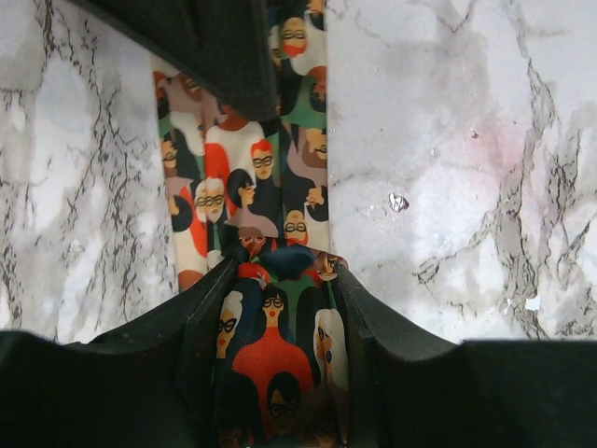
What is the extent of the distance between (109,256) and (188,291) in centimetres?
6.7

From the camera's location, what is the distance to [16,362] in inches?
1.34

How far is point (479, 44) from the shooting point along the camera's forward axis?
0.573 feet

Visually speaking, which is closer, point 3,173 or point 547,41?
point 3,173

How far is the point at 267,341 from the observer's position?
11.3 cm

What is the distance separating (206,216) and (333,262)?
0.056 meters

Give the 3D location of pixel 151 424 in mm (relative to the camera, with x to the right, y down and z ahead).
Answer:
(-25, 33, 61)

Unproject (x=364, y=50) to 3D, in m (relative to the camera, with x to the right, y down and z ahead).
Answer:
(0.030, -0.083, 0.170)

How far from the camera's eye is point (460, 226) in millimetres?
165

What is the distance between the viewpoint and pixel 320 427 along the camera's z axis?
4.16 inches

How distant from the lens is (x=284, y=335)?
0.114m

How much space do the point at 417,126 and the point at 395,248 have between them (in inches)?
2.27

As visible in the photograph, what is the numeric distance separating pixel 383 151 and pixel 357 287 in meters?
0.078

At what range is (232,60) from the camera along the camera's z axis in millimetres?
122

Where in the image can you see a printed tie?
[242,177]

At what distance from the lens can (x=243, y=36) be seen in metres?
0.117

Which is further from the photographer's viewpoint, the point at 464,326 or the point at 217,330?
the point at 464,326

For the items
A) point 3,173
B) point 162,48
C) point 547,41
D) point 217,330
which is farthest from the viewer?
point 547,41
